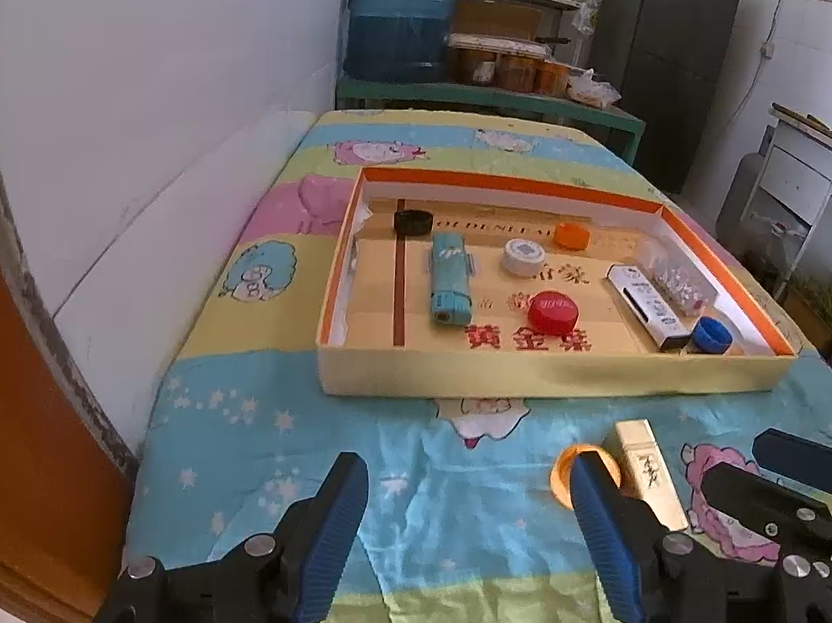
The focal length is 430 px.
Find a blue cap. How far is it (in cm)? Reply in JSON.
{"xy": [711, 335], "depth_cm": 27.9}
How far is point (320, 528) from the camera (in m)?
0.082
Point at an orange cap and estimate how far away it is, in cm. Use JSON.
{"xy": [571, 234], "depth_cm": 33.1}
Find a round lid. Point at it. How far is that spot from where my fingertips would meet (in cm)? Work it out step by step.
Where the fingertips would meet: at (471, 460), depth ≈ 13.1 cm
Round lid: at (552, 313), depth ≈ 25.1 cm
Forward = object depth - fingertip depth = 25.1 - 13.1 = 12.0 cm
Right of the fingertips ≈ 4.8 cm
Down from the fingertips ≈ -5.6 cm
Straight-line distance = √(forward² + right² + down²) = √(12.0² + 4.8² + (-5.6)²) = 14.1 cm
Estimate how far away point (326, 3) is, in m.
0.528
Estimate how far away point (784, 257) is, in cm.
125.8
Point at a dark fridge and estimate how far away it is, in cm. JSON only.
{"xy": [668, 8], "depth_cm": 137.8}
